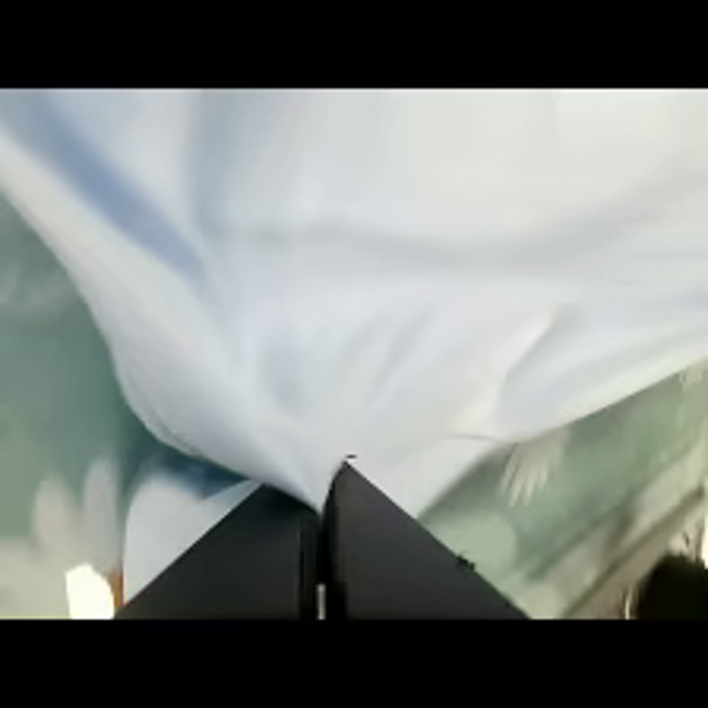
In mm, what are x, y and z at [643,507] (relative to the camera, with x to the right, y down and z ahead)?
(282, 127, 682)

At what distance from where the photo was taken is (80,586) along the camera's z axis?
27.4cm

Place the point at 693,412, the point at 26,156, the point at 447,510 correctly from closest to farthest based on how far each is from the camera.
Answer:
1. the point at 26,156
2. the point at 447,510
3. the point at 693,412

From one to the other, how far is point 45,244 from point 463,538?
0.32 meters

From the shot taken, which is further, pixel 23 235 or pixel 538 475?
pixel 538 475

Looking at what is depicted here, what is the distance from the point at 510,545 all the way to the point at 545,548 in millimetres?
55

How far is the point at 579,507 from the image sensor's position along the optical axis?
0.58 m

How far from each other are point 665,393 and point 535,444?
228 mm

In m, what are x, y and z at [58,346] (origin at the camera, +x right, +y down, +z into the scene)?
(-0.089, -0.007, 0.249)

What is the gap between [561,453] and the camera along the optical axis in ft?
1.77

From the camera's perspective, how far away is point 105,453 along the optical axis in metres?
0.27

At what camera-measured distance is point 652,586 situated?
69.6 cm

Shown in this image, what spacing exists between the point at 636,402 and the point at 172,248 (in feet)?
1.57

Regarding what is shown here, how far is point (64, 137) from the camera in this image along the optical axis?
23.5 cm

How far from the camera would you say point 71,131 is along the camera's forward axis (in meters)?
0.24

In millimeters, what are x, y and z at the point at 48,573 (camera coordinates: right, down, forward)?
(-98, 73, 266)

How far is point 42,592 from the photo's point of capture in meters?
0.27

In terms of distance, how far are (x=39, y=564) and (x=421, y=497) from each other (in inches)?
8.63

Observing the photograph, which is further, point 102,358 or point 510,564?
point 510,564

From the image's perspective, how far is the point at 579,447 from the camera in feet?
1.85

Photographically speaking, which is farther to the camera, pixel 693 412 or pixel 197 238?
pixel 693 412

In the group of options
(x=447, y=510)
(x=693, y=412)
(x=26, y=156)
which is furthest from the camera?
(x=693, y=412)

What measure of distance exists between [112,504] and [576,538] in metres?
0.42
